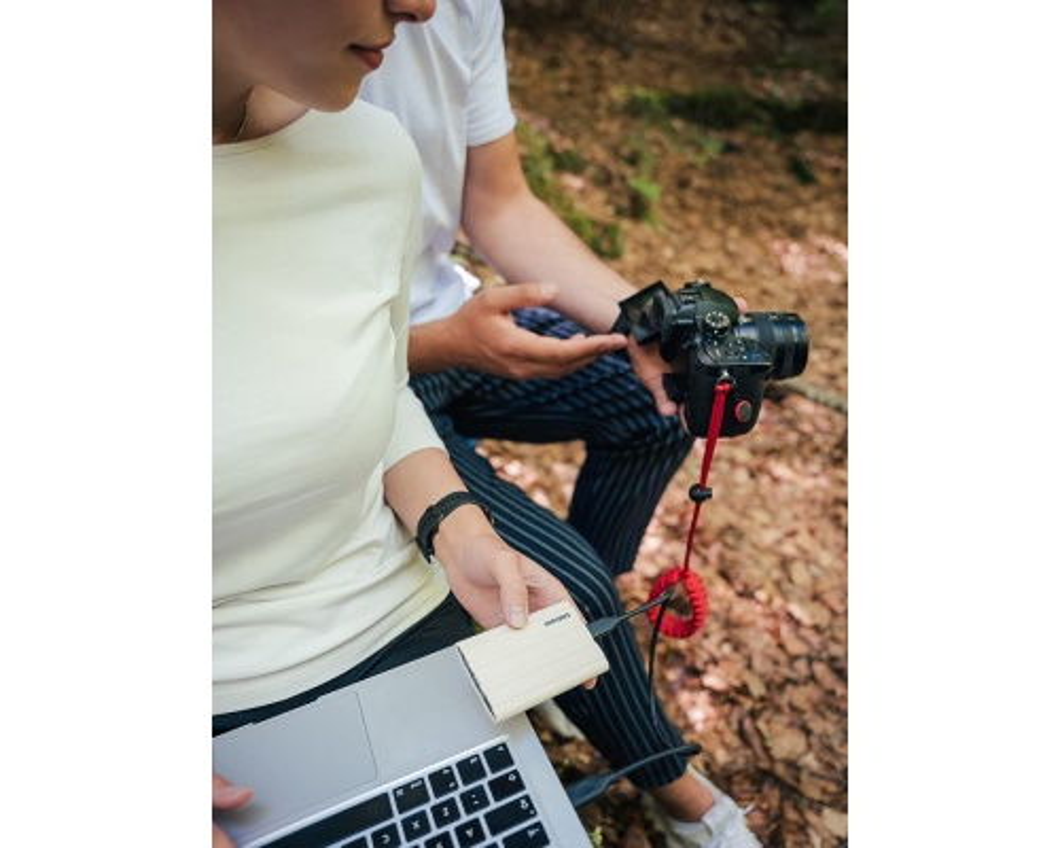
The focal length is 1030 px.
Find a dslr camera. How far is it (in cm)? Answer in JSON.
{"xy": [715, 350], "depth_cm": 92.3}
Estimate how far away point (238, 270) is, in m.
0.795
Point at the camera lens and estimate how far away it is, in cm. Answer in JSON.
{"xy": [779, 340], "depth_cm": 97.6}
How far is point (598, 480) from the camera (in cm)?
124.5
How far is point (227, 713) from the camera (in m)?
0.832
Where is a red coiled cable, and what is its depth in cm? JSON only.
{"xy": [685, 571], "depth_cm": 94.9}
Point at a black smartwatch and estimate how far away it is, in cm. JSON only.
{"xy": [439, 516], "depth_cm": 90.6}
